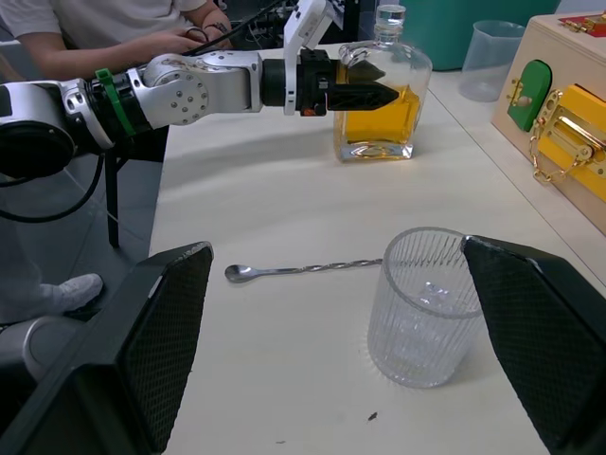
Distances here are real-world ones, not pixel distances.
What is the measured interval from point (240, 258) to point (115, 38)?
84.5cm

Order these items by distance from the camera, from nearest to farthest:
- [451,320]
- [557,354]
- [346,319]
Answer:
[557,354] → [451,320] → [346,319]

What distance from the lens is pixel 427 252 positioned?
9.66 inches

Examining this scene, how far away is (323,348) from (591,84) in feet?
1.157

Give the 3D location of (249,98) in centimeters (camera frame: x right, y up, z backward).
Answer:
(-5.4, 12.6, -37.3)

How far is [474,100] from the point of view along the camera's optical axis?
0.544 metres

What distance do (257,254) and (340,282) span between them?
80 millimetres

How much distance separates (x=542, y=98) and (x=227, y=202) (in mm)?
363

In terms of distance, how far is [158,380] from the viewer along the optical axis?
6.7 centimetres

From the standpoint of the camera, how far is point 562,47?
1.238ft

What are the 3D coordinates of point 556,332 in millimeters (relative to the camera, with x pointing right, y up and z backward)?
(46, -20, -66)

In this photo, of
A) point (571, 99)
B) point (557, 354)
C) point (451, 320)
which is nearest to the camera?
point (557, 354)

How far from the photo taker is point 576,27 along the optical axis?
1.252 ft

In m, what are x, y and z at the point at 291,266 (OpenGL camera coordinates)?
(-0.011, -0.038, -0.332)

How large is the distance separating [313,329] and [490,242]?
0.704ft

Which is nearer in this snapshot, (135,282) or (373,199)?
(135,282)

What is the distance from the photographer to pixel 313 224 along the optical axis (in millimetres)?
368

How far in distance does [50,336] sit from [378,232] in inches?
14.72

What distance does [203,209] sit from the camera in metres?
0.382

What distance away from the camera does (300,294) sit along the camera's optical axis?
0.312 metres

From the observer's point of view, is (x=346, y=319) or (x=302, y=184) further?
(x=302, y=184)

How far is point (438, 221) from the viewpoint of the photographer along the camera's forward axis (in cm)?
37.1

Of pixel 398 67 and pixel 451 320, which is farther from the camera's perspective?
pixel 398 67
